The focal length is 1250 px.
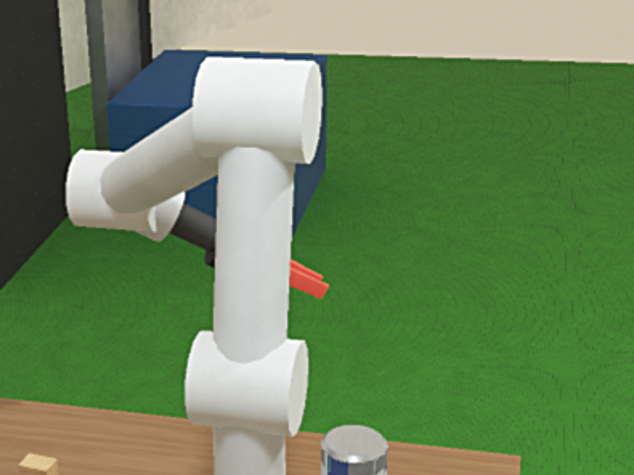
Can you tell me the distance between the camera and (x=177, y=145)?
1.25m

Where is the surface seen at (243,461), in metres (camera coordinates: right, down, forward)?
(-0.071, 0.218, 1.210)

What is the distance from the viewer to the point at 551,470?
2577 mm

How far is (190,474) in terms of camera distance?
1412mm

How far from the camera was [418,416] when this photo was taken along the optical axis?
2.76 metres

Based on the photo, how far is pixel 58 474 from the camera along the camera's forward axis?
140.6 centimetres

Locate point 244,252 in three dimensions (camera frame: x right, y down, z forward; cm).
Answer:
(-6.7, 1.4, 115.5)

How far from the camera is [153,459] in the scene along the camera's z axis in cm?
143.7

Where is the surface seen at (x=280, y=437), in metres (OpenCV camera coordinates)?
(-0.036, 0.196, 1.220)

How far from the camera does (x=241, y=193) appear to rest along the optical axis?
1147mm

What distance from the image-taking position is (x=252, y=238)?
115.2 centimetres

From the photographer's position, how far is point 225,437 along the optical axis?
1206 millimetres
